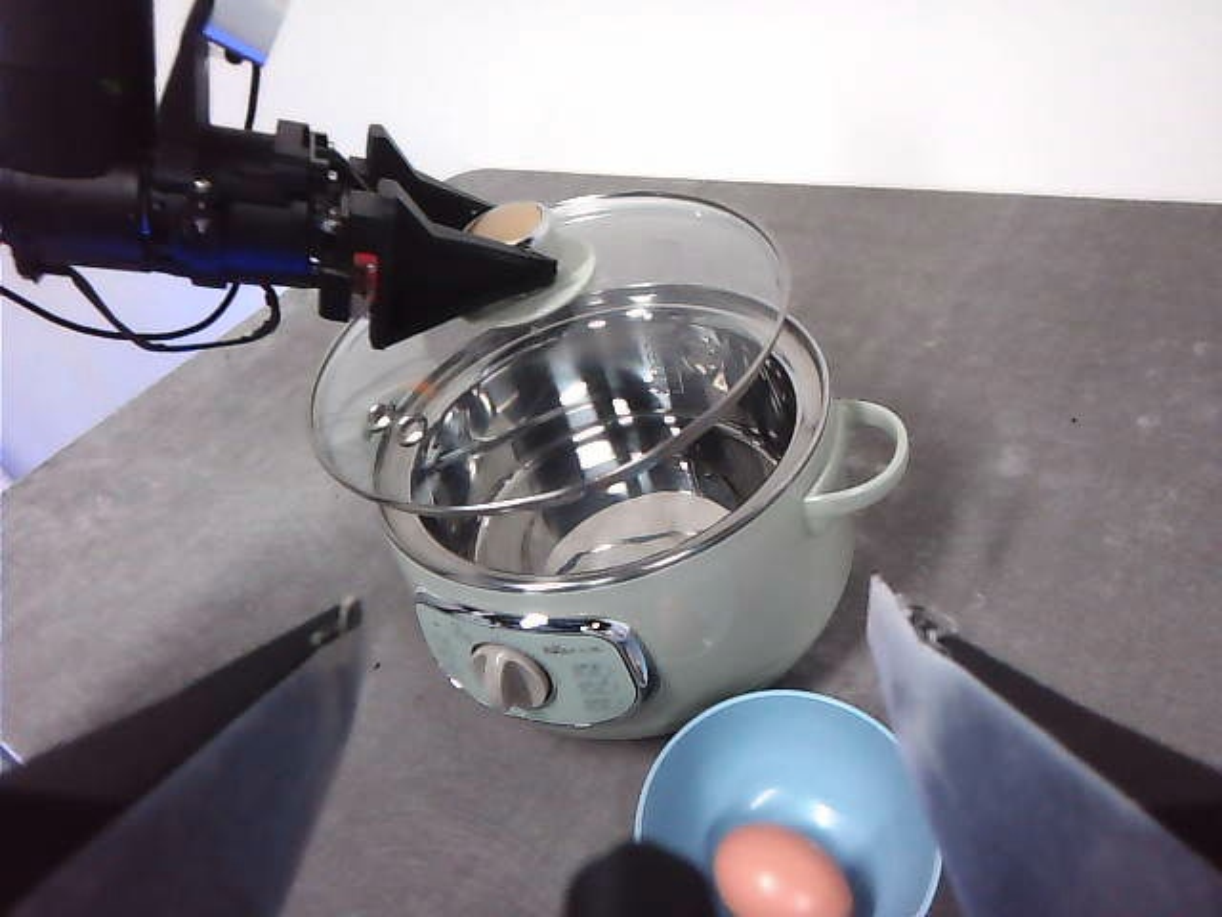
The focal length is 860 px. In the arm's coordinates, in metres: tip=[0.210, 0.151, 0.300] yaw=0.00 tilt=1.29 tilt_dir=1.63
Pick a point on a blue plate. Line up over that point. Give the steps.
Blue plate: pixel (860, 784)
Going straight down, the gripper lands: below the picture
Offset right in the picture ~ 0.059 m
Offset up in the picture ~ 0.122 m
Picture right, in the arm's axes = (cos(yaw), sin(yaw)) = (cos(0.00), sin(0.00)) = (1.000, 0.000)
Picture up, in the arm's axes = (-sin(yaw), cos(yaw)) = (0.000, 1.000)
Move = offset right * picture right + offset up * picture up = 0.059 * (1.000, 0.000) + 0.122 * (0.000, 1.000) = (0.059, 0.122) m
Goal = tip + move = (0.210, 0.151) + (0.059, 0.122) = (0.269, 0.273) m
Distance to move = sqrt(0.059**2 + 0.122**2) = 0.136 m
Lined up before moving (within 0.02 m)? 0.136 >= 0.02, so no
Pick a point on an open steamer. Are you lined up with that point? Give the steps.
Open steamer: pixel (745, 595)
Going straight down, the gripper lands: below the picture
Offset right in the picture ~ 0.021 m
Offset up in the picture ~ 0.171 m
Picture right, in the arm's axes = (cos(yaw), sin(yaw)) = (cos(0.00), sin(0.00)) = (1.000, 0.000)
Picture up, in the arm's axes = (-sin(yaw), cos(yaw)) = (0.000, 1.000)
Move = offset right * picture right + offset up * picture up = 0.021 * (1.000, 0.000) + 0.171 * (0.000, 1.000) = (0.021, 0.171) m
Goal = tip + move = (0.210, 0.151) + (0.021, 0.171) = (0.231, 0.322) m
Distance to move = sqrt(0.021**2 + 0.171**2) = 0.172 m
Lined up (within 0.02 m)? 0.172 >= 0.02, so no
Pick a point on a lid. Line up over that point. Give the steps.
Lid: pixel (575, 344)
Going straight down, the gripper lands: below the picture
Offset right in the picture ~ -0.058 m
Offset up in the picture ~ 0.355 m
Picture right, in the arm's axes = (cos(yaw), sin(yaw)) = (cos(0.00), sin(0.00)) = (1.000, 0.000)
Picture up, in the arm's axes = (-sin(yaw), cos(yaw)) = (0.000, 1.000)
Move = offset right * picture right + offset up * picture up = -0.058 * (1.000, 0.000) + 0.355 * (0.000, 1.000) = (-0.058, 0.355) m
Goal = tip + move = (0.210, 0.151) + (-0.058, 0.355) = (0.152, 0.506) m
Distance to move = sqrt((-0.058)**2 + 0.355**2) = 0.360 m
Lined up before moving (within 0.02 m)? 0.360 >= 0.02, so no
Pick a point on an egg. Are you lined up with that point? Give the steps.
Egg: pixel (781, 877)
Going straight down, the gripper lands: below the picture
Offset right in the picture ~ 0.019 m
Offset up in the picture ~ 0.080 m
Picture right, in the arm's axes = (cos(yaw), sin(yaw)) = (cos(0.00), sin(0.00)) = (1.000, 0.000)
Picture up, in the arm's axes = (-sin(yaw), cos(yaw)) = (0.000, 1.000)
Move = offset right * picture right + offset up * picture up = 0.019 * (1.000, 0.000) + 0.080 * (0.000, 1.000) = (0.019, 0.080) m
Goal = tip + move = (0.210, 0.151) + (0.019, 0.080) = (0.229, 0.231) m
Distance to move = sqrt(0.019**2 + 0.080**2) = 0.082 m
Lined up (within 0.02 m)? 0.082 >= 0.02, so no
